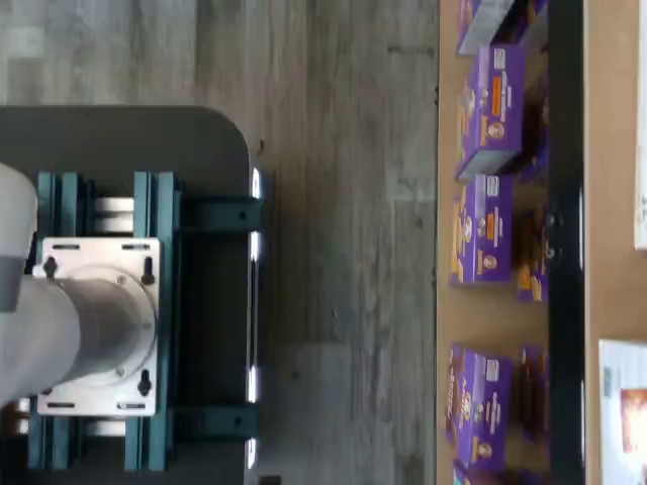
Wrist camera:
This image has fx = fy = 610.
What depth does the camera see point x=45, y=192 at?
Point x=45, y=192 sits about 0.678 meters away.

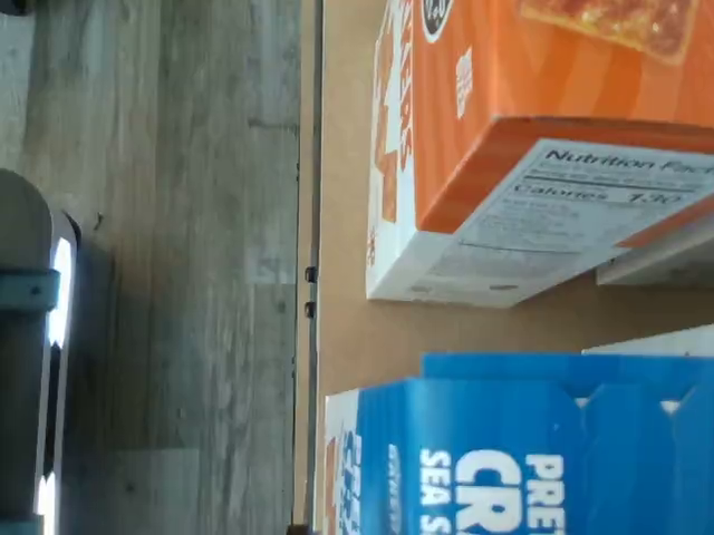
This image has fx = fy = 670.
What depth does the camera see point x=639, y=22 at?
Point x=639, y=22 sits about 0.129 meters away.

